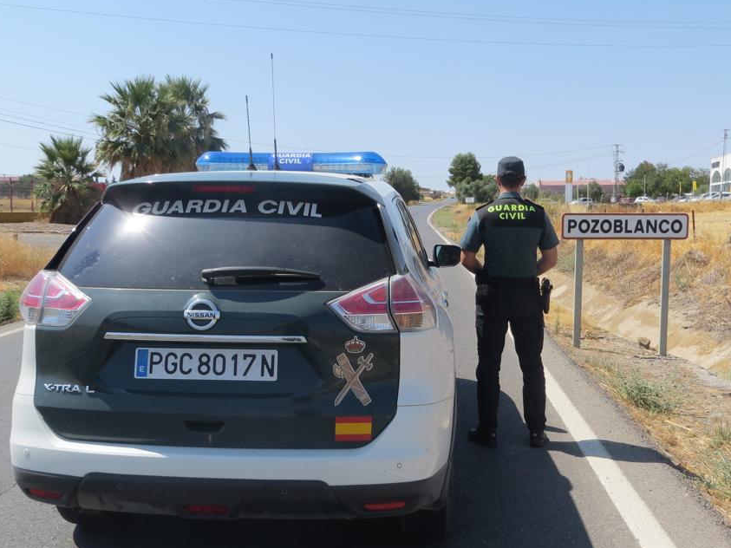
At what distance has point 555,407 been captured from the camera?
20.1 feet

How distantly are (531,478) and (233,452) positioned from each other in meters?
2.28

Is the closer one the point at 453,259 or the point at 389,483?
the point at 389,483

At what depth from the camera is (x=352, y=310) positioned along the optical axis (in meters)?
3.01

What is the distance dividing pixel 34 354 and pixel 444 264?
7.82 feet

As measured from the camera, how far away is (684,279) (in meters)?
13.1

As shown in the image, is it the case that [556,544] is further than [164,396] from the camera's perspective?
Yes

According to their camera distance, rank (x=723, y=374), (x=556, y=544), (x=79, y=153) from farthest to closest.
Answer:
1. (x=79, y=153)
2. (x=723, y=374)
3. (x=556, y=544)

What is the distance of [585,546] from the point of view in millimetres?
3670

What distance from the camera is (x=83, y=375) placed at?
10.1 ft

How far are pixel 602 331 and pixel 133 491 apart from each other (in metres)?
8.55

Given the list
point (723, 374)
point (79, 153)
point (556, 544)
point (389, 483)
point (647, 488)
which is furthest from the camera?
point (79, 153)

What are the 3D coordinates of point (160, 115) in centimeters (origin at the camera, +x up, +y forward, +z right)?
(637, 3127, -823)

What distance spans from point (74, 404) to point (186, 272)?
675 mm

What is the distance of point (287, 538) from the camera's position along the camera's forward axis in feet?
12.4

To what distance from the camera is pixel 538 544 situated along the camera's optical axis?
3701 millimetres

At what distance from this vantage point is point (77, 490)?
118 inches

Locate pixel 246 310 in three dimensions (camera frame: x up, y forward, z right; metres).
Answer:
(-0.14, 2.99, -0.46)

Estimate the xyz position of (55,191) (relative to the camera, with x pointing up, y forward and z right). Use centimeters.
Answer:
(362, 3399, -1359)

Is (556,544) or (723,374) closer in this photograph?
(556,544)

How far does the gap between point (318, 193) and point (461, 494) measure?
2.03 m

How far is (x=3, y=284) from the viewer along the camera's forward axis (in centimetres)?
1459

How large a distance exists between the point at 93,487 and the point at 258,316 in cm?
92
